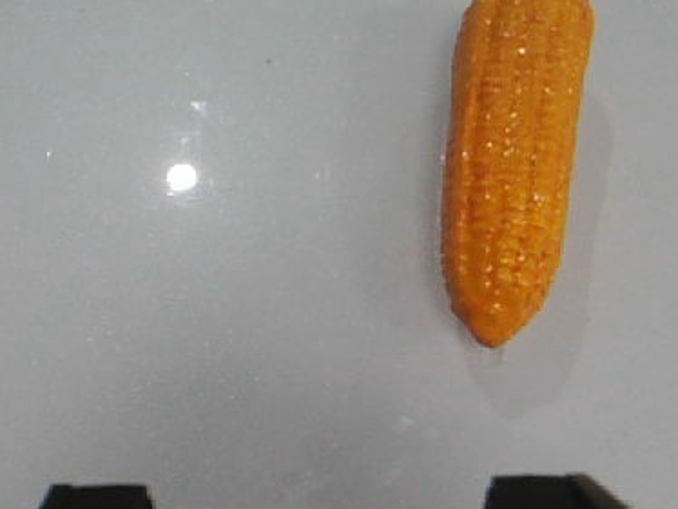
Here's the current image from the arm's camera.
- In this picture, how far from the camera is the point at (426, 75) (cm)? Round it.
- Maybe 35 cm.
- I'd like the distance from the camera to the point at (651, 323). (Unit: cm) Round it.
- 30 cm or so.
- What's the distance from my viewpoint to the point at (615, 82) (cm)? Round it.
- Estimated at 35 cm.
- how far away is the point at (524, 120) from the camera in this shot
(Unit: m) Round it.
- Looks like 0.29 m.
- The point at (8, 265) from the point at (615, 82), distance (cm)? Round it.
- Best guess: 24 cm.
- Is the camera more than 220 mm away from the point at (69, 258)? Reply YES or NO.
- YES
